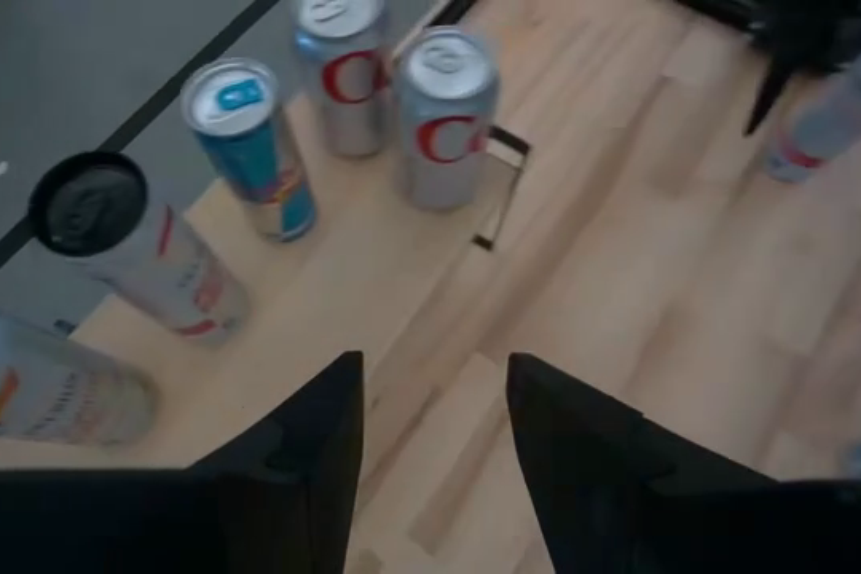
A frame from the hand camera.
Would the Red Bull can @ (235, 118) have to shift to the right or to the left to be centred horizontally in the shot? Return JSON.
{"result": "right"}
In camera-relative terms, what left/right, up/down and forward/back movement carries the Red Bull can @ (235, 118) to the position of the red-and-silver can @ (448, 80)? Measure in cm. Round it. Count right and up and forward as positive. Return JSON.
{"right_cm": 11, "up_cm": 3, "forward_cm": 2}
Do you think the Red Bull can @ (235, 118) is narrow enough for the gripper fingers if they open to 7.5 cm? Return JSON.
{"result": true}
